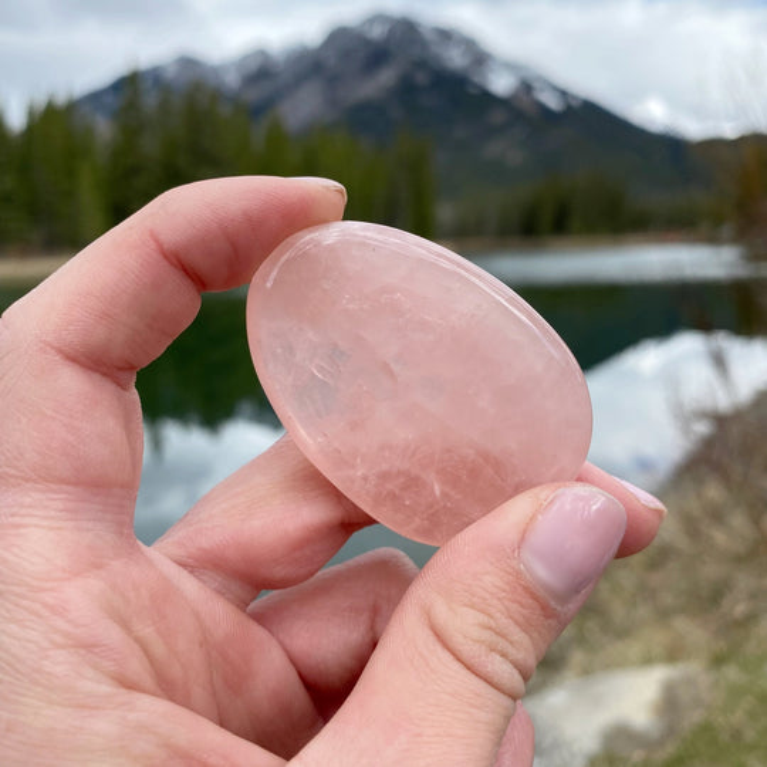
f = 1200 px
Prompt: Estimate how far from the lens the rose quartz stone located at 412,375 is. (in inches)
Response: 7.4 in

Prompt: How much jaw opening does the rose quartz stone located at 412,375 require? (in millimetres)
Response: 41 mm

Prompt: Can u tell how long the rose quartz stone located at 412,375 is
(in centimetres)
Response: 5.9 cm

